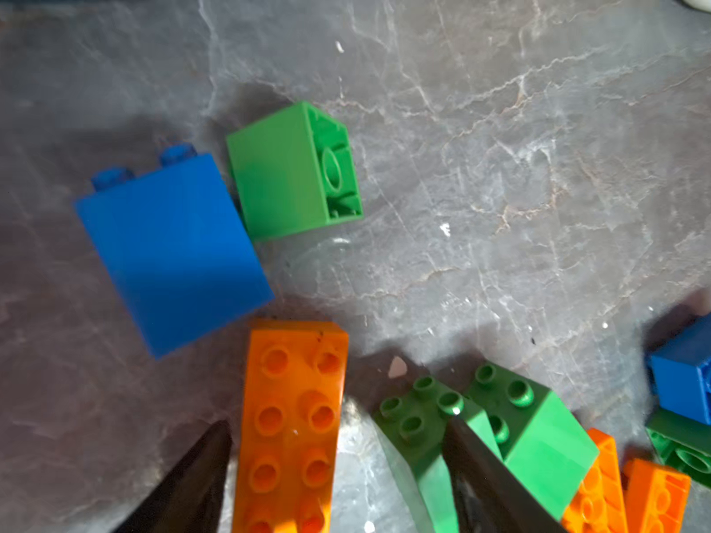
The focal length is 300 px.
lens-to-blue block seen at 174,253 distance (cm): 7
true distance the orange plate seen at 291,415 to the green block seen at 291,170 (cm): 7
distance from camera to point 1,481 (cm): 8
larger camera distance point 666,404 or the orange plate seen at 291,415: point 666,404
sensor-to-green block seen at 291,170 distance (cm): 8
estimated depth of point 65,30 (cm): 8
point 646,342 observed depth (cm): 19
